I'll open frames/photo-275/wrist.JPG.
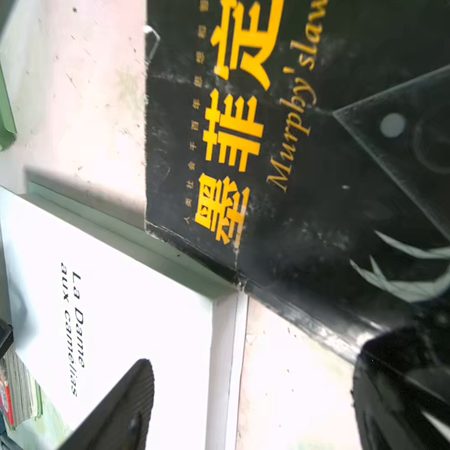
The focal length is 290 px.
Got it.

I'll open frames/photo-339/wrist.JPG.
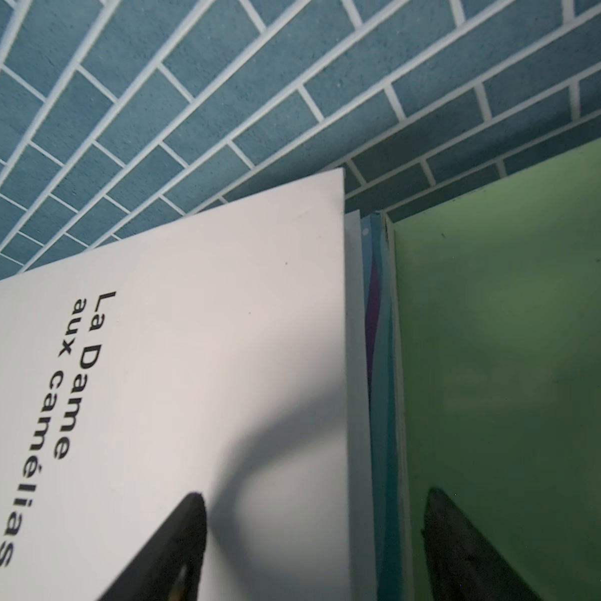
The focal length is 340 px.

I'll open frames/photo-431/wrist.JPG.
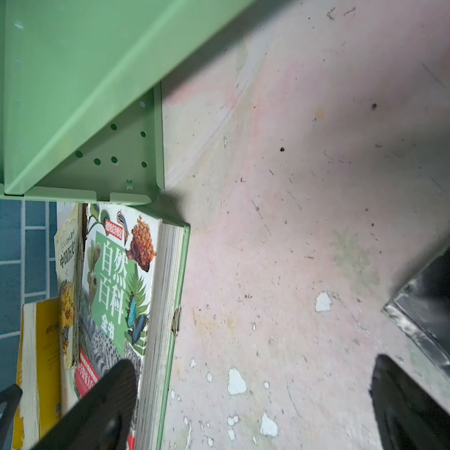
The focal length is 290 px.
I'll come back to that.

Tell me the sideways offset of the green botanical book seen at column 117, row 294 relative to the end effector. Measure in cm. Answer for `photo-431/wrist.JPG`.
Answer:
12.8 cm to the left
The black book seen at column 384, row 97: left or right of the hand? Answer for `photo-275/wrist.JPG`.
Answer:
right
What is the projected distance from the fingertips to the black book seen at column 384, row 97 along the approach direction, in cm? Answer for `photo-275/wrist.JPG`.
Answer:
2.0 cm
